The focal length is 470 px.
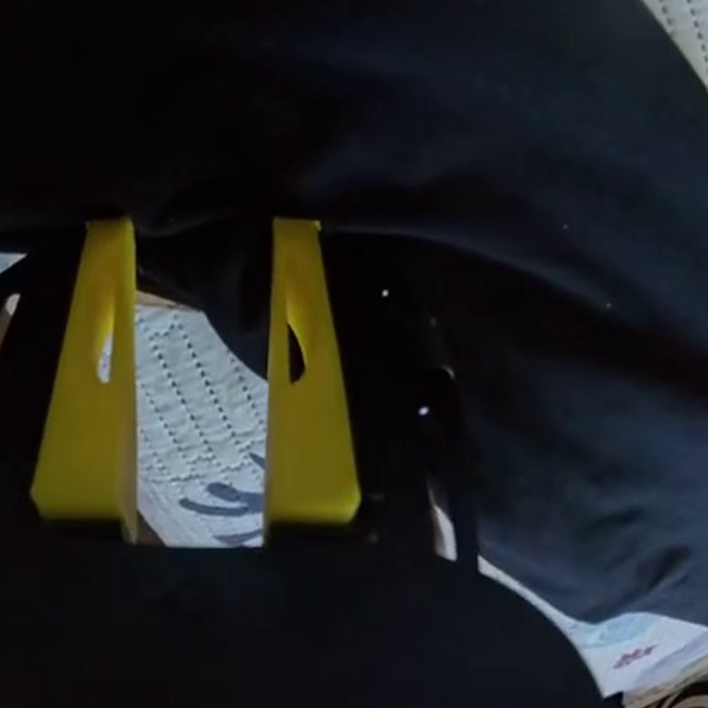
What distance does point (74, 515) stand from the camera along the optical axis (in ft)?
0.191

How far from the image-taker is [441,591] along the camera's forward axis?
59 millimetres

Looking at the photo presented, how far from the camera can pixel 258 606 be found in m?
0.052

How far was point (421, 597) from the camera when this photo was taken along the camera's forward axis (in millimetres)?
58

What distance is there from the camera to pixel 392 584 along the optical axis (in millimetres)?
58
